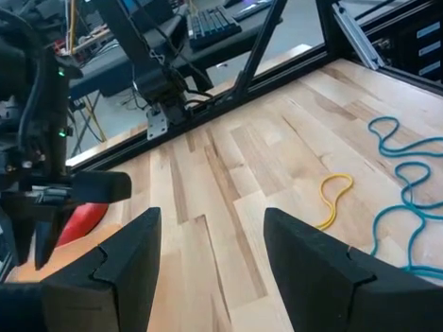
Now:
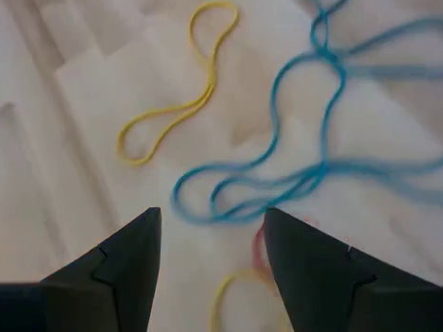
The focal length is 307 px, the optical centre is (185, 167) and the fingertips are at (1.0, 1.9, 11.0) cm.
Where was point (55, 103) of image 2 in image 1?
[231, 217]
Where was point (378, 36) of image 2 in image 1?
out of view
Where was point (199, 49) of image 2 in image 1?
[326, 198]
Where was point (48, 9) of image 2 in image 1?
[234, 170]
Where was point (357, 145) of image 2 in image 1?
[436, 258]
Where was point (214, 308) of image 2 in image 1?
out of view
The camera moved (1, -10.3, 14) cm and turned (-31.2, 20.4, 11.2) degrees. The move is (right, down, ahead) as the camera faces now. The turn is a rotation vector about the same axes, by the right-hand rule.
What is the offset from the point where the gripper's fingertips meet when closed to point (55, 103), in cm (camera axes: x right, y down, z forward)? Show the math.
Match in image 1: (231, 217)
Lens distortion: small
With the camera's turn undone = (231, 217) rotated by (31.2, -20.4, -11.2) degrees = (109, 43)
Disparity in y = 43 − 103 = -60 px
Pixels from centre = 43 − 167 = -124 px
Depth = (focal length × move down − pixels from centre × move ahead) / disparity = (307 × (-10.3) − (-124) × 14) / (-60) = (-3162.1 − (-1736)) / (-60) = -1426.1 / (-60) = 23.8 cm
Right of the camera ≈ -10.2 cm
Down from the camera ≈ -5.0 cm
Offset = (right, down, depth) − fingertips = (-10.2, -5.0, 23.8) − (1.0, 1.9, 11.0) = (-11.2, -6.9, 12.8) cm
Between the fingers? no
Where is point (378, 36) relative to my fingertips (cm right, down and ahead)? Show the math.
Match in image 1: out of view, so can't triangulate
Depth by eye ≈ 18.6 cm
Right of the camera = (x − centre x) × depth / focal length = (378 − 185) × 18.6 / 307 = 11.7 cm
Down from the camera = (y − centre y) × depth / focal length = (36 − 167) × 18.6 / 307 = -7.9 cm
Offset = (right, down, depth) − fingertips = (11.7, -7.9, 18.6) − (1.0, 1.9, 11.0) = (10.7, -9.8, 7.6) cm
Between the fingers? no
